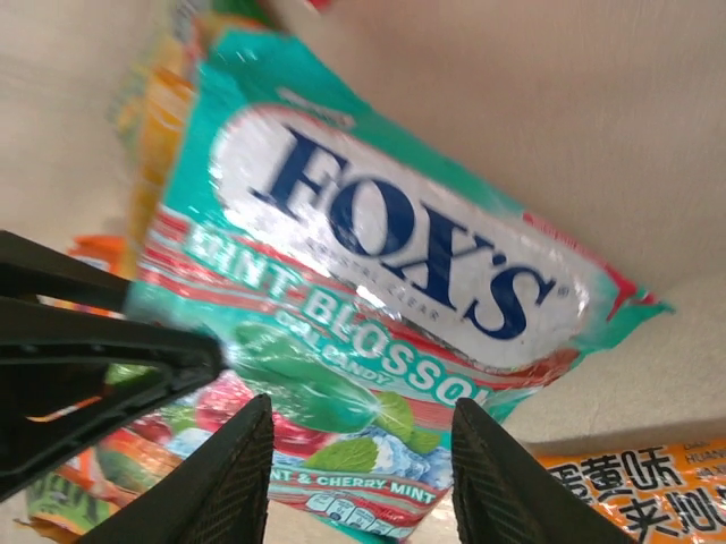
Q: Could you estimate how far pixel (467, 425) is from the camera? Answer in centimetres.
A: It's 8.1 centimetres away.
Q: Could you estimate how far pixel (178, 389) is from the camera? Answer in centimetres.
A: It's 13.8 centimetres away.
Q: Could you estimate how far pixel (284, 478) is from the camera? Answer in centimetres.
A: It's 15.7 centimetres away.
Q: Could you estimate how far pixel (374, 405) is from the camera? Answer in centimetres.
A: It's 13.2 centimetres away.
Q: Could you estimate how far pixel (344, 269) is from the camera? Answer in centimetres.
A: It's 11.3 centimetres away.
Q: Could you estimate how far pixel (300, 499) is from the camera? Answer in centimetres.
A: It's 16.1 centimetres away.
